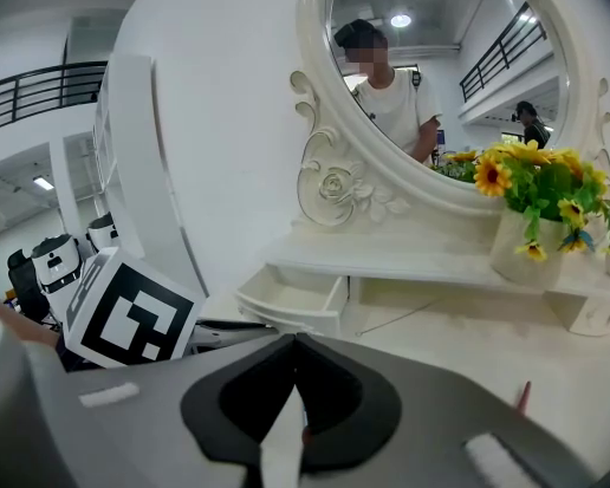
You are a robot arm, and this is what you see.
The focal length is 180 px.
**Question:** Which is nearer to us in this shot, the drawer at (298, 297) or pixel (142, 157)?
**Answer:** the drawer at (298, 297)

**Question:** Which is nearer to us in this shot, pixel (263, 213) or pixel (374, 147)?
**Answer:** pixel (374, 147)

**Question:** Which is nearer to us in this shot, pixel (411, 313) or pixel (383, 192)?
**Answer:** pixel (411, 313)

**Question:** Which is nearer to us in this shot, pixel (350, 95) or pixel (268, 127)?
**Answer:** pixel (350, 95)

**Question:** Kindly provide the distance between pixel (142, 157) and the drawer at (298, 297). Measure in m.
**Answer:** 1.07 m

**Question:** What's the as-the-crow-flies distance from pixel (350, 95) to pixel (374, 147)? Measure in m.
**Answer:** 0.10 m

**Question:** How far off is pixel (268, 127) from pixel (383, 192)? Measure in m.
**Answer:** 0.35 m

